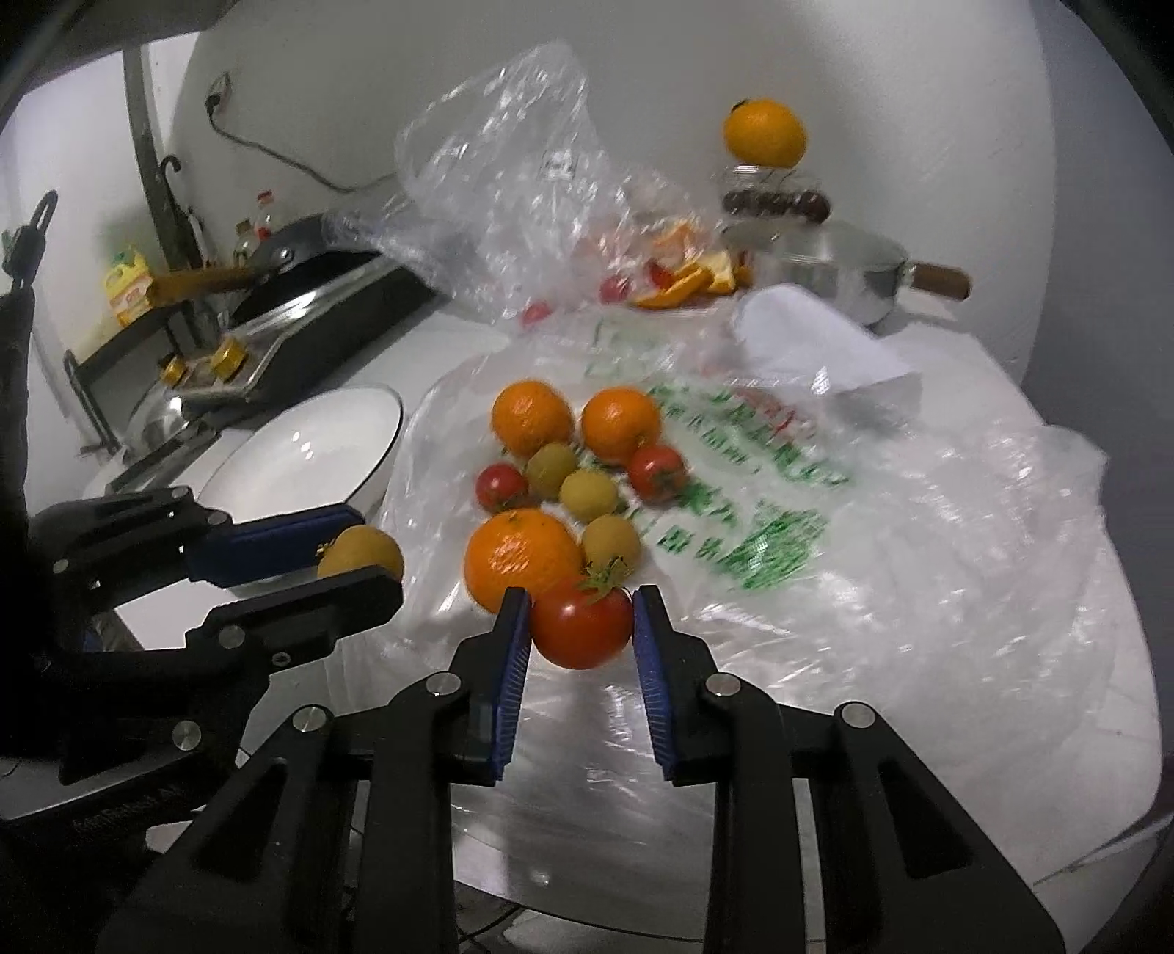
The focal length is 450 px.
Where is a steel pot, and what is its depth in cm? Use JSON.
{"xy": [858, 269], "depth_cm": 25.8}
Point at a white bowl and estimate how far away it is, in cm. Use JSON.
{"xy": [323, 452], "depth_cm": 29.3}
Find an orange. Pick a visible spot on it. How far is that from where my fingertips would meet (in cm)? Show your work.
Where the fingertips would meet: at (583, 604), depth ≈ 12.9 cm
Orange: at (519, 548), depth ≈ 15.4 cm
Ahead = object depth - fingertip depth = 15.4 - 12.9 = 2.5 cm
Right of the fingertips ≈ -2.2 cm
Down from the fingertips ≈ -1.3 cm
Total distance = √(ahead² + right² + down²) = √(2.5² + (-2.2)² + (-1.3)²) = 3.6 cm
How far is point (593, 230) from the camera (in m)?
0.343
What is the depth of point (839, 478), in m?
0.188
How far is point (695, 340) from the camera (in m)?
0.202
